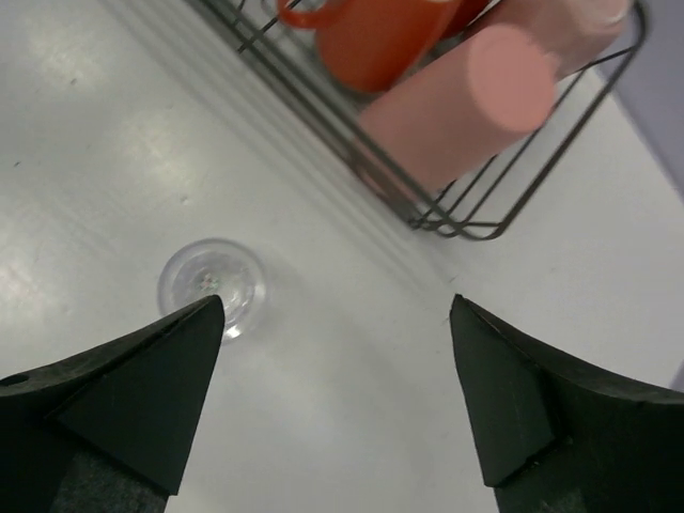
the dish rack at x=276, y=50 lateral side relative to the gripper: left
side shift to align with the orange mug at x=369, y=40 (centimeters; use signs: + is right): 1.6
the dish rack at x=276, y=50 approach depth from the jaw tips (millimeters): 228
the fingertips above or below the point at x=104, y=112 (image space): below
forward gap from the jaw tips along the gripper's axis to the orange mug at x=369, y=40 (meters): 0.206
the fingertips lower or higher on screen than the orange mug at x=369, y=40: lower
